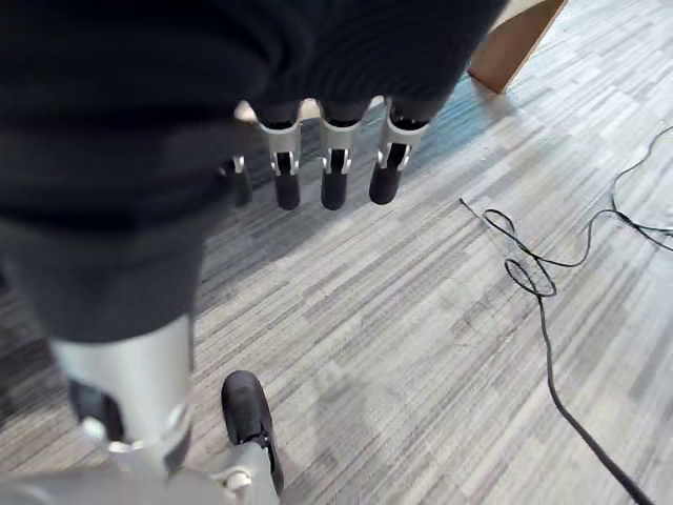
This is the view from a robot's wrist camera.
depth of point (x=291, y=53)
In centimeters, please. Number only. 6.3
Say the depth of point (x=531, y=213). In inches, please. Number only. 32.9
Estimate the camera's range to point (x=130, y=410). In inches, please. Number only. 3.6
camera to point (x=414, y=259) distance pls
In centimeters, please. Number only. 72.3
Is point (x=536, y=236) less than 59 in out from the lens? yes
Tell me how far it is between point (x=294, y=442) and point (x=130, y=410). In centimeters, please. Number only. 50.8
